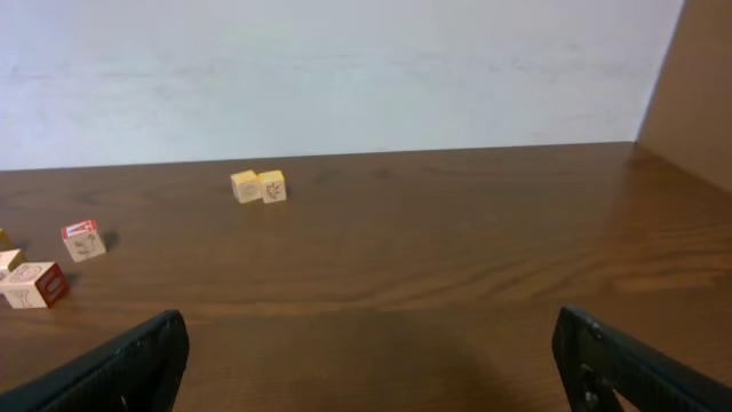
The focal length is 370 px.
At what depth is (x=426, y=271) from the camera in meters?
0.354

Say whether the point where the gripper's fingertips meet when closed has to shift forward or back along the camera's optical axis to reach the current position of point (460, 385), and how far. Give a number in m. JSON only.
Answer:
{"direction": "forward", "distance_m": 0.162}

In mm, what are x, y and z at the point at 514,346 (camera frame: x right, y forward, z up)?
(115, 281, -108)

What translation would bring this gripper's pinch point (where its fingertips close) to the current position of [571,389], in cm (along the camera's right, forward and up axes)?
(5.0, -0.8, -0.9)

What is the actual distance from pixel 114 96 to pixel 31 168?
0.645ft

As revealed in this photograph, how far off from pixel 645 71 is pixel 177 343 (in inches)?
27.98

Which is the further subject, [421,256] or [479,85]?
[479,85]

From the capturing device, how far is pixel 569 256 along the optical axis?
1.198ft

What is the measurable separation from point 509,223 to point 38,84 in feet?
2.137

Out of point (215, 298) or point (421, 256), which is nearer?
point (215, 298)

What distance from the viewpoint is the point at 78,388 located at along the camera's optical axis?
0.199 ft

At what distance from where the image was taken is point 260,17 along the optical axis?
487mm

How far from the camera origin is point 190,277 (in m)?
0.357

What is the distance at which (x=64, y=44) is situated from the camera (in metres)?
0.487

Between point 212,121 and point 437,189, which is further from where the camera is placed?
point 212,121

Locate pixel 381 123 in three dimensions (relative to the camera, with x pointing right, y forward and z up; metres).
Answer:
(0.029, 0.571, 0.125)

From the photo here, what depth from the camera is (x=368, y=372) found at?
26.9 centimetres

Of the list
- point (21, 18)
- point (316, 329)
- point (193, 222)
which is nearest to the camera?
point (316, 329)

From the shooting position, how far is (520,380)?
0.848 ft

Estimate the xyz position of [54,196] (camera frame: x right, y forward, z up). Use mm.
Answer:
(-421, 502, 11)

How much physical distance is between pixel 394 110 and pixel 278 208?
0.236 metres

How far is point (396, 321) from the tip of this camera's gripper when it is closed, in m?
0.221

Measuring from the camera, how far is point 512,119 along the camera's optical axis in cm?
58.3

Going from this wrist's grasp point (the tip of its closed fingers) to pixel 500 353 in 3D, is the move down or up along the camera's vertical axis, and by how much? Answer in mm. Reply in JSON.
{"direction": "down", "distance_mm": 77}

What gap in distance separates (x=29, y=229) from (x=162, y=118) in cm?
21.6

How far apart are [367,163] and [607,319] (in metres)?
0.364

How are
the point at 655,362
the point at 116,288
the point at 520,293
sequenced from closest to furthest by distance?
the point at 655,362 < the point at 520,293 < the point at 116,288
